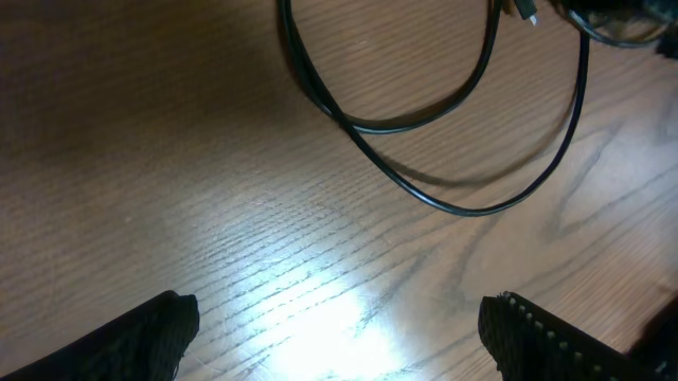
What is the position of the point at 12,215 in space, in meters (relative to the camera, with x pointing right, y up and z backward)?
(-0.134, -0.010, -0.139)

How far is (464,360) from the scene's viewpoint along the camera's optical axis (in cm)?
23.8

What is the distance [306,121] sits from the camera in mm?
179

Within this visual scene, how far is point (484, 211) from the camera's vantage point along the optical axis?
22.4cm

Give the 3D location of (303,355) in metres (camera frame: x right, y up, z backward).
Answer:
(-0.021, -0.093, -0.194)

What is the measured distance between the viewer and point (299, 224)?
18.4cm

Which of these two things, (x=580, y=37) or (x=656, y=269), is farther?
(x=656, y=269)

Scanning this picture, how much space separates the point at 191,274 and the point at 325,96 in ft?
0.365

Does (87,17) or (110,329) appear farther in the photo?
(87,17)

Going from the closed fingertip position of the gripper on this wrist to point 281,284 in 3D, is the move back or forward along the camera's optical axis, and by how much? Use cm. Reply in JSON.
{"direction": "forward", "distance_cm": 8.9}

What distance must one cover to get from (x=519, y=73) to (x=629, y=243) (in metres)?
0.189

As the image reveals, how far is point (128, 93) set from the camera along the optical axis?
0.149 metres

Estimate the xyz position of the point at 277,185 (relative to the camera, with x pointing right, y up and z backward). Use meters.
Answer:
(-0.033, 0.003, -0.177)

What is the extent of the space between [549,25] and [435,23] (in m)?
0.093

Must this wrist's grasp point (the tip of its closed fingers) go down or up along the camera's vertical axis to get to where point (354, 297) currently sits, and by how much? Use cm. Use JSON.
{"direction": "down", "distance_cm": 2.9}

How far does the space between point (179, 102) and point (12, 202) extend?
3.04 inches

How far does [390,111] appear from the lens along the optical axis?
19.5 cm

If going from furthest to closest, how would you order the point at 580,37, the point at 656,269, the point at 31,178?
the point at 656,269, the point at 580,37, the point at 31,178

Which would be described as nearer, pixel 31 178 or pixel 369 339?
pixel 31 178

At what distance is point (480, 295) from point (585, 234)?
0.357 feet

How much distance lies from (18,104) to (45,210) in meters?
0.043

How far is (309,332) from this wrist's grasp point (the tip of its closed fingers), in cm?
11.0

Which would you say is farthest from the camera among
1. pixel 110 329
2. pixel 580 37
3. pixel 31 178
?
pixel 580 37

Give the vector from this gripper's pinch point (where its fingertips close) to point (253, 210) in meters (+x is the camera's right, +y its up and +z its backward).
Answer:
(-0.043, 0.024, -0.079)

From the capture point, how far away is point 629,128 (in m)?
0.274

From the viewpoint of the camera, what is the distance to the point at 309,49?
175 millimetres

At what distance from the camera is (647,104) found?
0.914ft
